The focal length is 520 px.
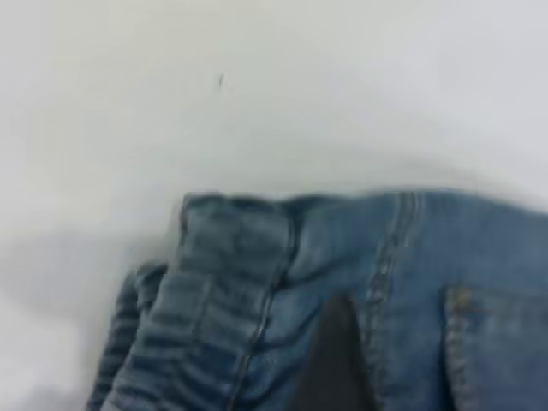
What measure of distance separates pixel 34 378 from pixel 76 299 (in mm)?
29

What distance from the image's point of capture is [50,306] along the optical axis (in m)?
0.189

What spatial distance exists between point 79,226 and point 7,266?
0.027 m

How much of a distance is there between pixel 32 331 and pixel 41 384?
0.018 m

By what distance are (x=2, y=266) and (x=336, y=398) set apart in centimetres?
14.9

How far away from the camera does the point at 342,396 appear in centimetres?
8.5

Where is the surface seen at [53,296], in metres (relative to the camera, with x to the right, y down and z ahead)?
(-0.081, 0.031, 0.190)

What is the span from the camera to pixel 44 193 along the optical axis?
0.651ft

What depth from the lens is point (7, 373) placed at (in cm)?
18.0

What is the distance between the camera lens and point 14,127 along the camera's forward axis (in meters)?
0.203

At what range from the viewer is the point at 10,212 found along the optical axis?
0.192 meters

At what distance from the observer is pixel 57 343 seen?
18.6 cm

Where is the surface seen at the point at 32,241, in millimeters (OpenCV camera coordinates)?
(-90, 11, 193)

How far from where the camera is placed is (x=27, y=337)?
0.184 meters

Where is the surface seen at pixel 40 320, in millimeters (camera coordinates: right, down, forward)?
(-84, 38, 187)

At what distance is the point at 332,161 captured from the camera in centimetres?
22.5
